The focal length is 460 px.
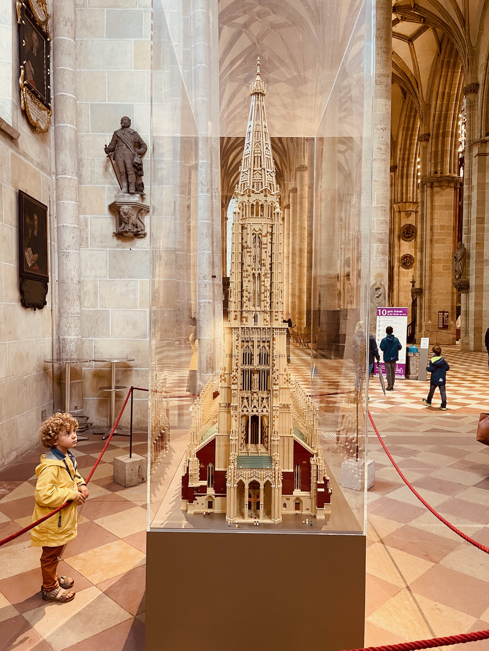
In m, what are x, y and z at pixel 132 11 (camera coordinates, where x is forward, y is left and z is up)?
(7.60, 1.86, 5.22)

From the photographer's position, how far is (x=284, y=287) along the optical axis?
2869 mm

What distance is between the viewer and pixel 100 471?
19.7 ft

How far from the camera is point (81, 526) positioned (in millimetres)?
4477

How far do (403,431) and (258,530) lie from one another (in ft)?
19.9

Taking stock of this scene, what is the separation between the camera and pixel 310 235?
11.5 feet

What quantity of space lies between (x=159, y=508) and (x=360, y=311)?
1732 mm

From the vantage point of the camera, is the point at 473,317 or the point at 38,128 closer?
the point at 38,128

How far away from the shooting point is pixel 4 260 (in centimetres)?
604

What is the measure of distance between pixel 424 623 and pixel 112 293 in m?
6.44

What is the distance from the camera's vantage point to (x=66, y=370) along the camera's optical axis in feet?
24.0

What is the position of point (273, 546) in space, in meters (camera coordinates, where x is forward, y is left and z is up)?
(2.54, -0.16, -1.22)

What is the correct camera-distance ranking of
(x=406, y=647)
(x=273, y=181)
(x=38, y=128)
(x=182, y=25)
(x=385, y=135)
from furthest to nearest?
(x=385, y=135)
(x=38, y=128)
(x=182, y=25)
(x=273, y=181)
(x=406, y=647)

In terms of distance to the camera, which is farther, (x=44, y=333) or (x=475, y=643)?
(x=44, y=333)

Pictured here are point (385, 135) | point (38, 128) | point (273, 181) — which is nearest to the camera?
point (273, 181)

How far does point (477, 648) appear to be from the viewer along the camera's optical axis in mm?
2926

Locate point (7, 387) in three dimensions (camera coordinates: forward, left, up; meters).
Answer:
(6.07, 3.14, -0.83)

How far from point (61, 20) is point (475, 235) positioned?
802 inches

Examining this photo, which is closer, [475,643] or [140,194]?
[475,643]

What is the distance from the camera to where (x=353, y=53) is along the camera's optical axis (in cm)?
328

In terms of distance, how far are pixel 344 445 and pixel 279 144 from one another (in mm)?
2125

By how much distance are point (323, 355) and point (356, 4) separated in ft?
8.33

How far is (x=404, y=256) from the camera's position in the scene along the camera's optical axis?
36938 millimetres
